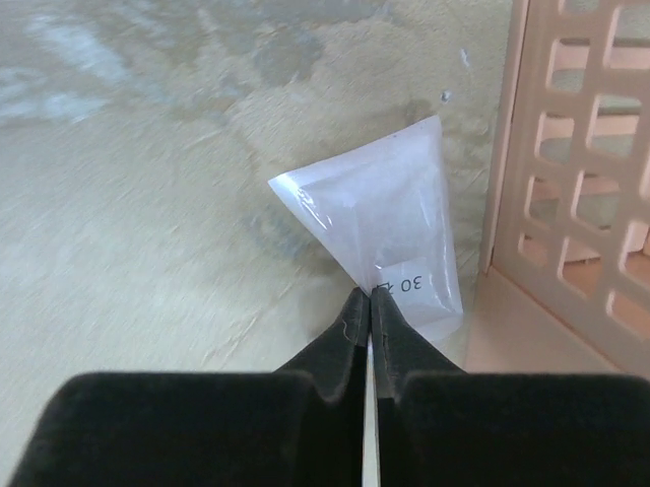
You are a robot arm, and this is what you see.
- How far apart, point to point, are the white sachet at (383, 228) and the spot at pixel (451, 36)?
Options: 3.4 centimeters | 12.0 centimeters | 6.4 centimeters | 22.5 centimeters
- 6.4 centimeters
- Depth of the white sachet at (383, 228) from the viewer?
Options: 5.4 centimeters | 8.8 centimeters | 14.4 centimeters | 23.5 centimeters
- 14.4 centimeters
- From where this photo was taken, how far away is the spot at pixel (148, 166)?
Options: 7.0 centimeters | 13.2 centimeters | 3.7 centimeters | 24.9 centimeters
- 13.2 centimeters
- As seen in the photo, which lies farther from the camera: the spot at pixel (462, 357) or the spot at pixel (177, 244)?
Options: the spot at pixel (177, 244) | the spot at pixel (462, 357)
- the spot at pixel (462, 357)
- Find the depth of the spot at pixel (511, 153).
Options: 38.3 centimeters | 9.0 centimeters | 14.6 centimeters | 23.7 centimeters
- 14.6 centimeters
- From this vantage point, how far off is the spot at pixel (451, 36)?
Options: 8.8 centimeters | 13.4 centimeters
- 13.4 centimeters
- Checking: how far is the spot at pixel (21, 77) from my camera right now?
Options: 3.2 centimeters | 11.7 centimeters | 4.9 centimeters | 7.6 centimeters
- 11.7 centimeters
